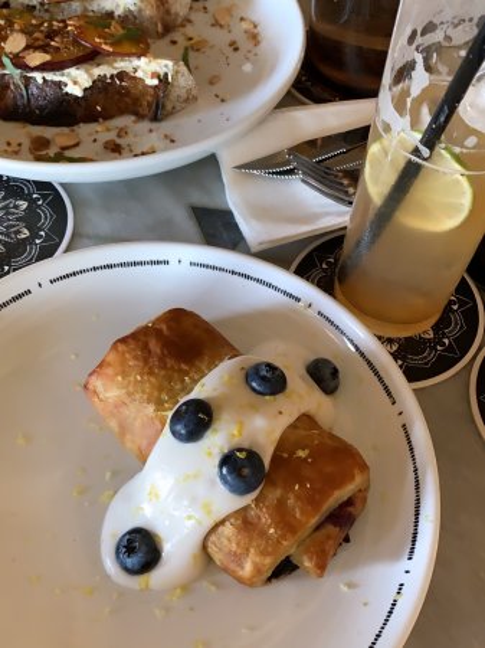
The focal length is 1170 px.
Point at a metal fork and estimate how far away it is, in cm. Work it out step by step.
Pixel: (328, 179)
Edge pixels: (291, 157), (354, 192)
Size in the image = √((354 - 291)² + (192 - 157)²) = 72 px
True size ≈ 4.3 cm
Depth = focal length × true size / size in the image = 1170 × 4.3 / 72 = 69.9 cm
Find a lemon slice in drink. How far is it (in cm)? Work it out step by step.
Pixel: (426, 192)
Edge pixels: (367, 153), (468, 213)
Size in the image = √((468 - 367)² + (213 - 153)²) = 117 px
True size ≈ 6.0 cm
Depth = focal length × true size / size in the image = 1170 × 6.0 / 117 = 60.0 cm
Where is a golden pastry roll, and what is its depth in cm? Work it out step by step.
Pixel: (292, 473)
Edge pixels: (117, 340), (336, 550)
Size in the image = √((336 - 117)² + (550 - 340)²) = 303 px
True size ≈ 14.5 cm
Depth = focal length × true size / size in the image = 1170 × 14.5 / 303 = 56.0 cm
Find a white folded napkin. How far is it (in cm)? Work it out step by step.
Pixel: (285, 196)
Edge pixels: (248, 244), (327, 104)
Size in the image = √((327 - 248)² + (244 - 104)²) = 161 px
True size ≈ 9.6 cm
Depth = focal length × true size / size in the image = 1170 × 9.6 / 161 = 69.8 cm
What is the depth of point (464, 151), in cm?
58.3
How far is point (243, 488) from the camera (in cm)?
53.7
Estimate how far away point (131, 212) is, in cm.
70.5
